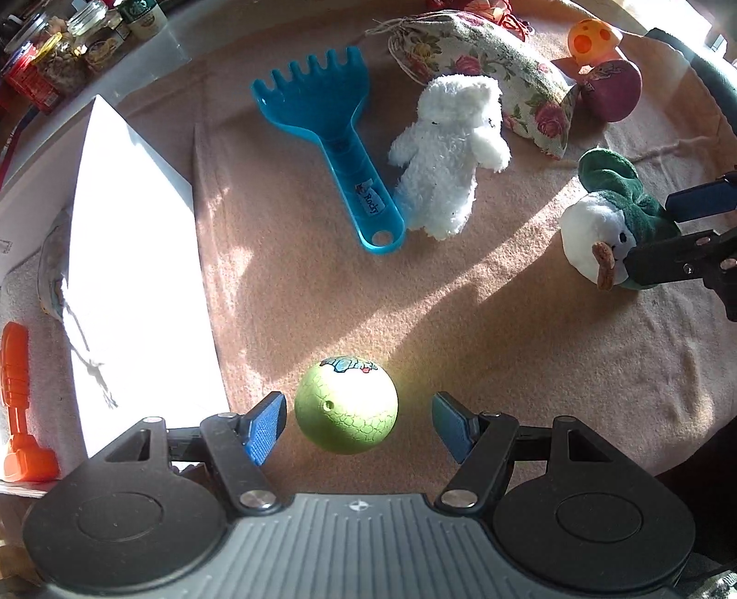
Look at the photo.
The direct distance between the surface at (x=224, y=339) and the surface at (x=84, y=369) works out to 11.4 cm.
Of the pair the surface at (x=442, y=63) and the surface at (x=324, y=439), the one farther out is the surface at (x=442, y=63).
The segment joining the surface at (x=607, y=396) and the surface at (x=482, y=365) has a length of 9.1 cm.
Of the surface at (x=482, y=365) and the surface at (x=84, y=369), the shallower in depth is the surface at (x=84, y=369).
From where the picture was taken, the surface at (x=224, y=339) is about 20.1 cm away.
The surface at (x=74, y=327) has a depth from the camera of 8.8 cm.
